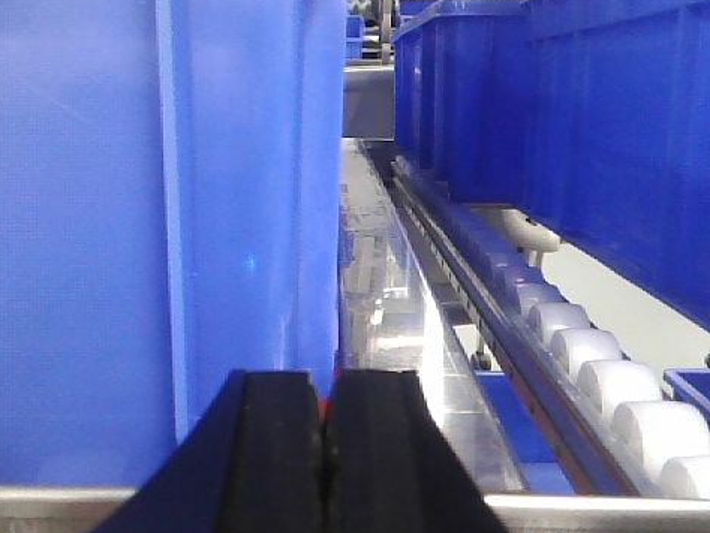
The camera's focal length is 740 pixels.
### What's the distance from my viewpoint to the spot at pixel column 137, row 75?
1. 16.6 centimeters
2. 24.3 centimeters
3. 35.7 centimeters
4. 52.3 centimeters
1

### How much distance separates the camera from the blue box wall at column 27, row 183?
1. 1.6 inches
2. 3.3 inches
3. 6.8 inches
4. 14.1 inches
3

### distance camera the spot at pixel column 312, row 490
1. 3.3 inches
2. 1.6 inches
1

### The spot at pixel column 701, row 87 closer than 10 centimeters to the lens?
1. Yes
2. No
2

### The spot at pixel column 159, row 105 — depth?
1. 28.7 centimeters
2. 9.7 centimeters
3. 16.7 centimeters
3

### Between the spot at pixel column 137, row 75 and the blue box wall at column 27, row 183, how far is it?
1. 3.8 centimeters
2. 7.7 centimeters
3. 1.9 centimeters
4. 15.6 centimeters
1

